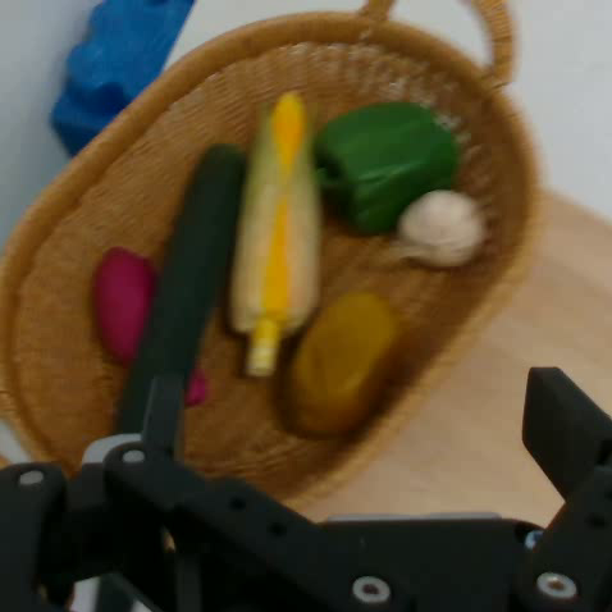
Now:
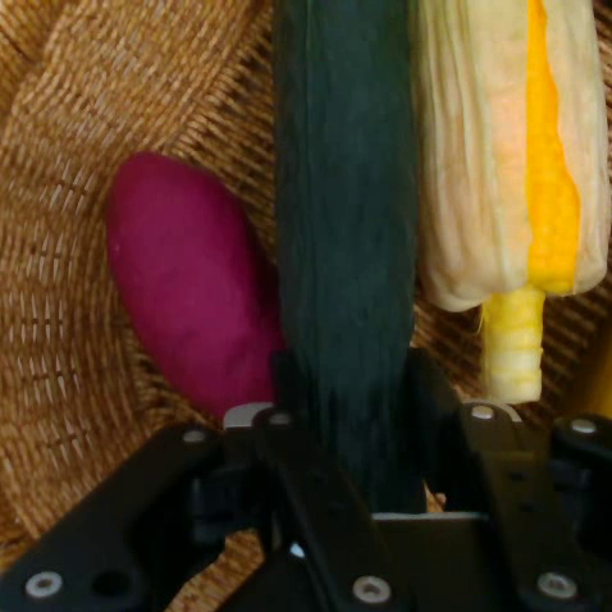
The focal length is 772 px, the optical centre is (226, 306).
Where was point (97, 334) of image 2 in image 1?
[78, 338]
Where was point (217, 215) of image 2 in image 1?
[142, 275]
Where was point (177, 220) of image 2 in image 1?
[123, 273]
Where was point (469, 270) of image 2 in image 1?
[243, 307]
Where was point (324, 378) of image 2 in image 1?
[164, 321]
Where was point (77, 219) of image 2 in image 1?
[80, 282]
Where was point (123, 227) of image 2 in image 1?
[99, 274]
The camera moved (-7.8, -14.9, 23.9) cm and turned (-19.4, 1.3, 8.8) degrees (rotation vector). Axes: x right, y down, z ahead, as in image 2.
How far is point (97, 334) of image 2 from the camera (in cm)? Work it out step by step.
Match in image 1: (78, 338)
Lens distortion: small
With the camera's turn undone = (78, 338) rotated by (19.4, -1.3, -8.8) degrees = (40, 96)
Disparity in y = 96 − 334 = -238 px
Pixels from centre = 96 − 306 = -210 px
Depth = (focal length × move down − pixels from centre × move ahead) / disparity = (772 × (-14.9) − (-210) × 23.9) / (-238) = (-11502.8 − (-5019)) / (-238) = -6483.8 / (-238) = 27.2 cm
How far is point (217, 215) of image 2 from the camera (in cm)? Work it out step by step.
Match in image 1: (142, 275)
Lens distortion: small
With the camera's turn undone = (142, 275) rotated by (19.4, -1.3, -8.8) degrees = (92, 16)
Disparity in y = 16 − 215 = -199 px
Pixels from centre = 16 − 306 = -290 px
Depth = (focal length × move down − pixels from centre × move ahead) / disparity = (772 × (-14.9) − (-290) × 23.9) / (-199) = (-11502.8 − (-6931)) / (-199) = -4571.8 / (-199) = 23.0 cm
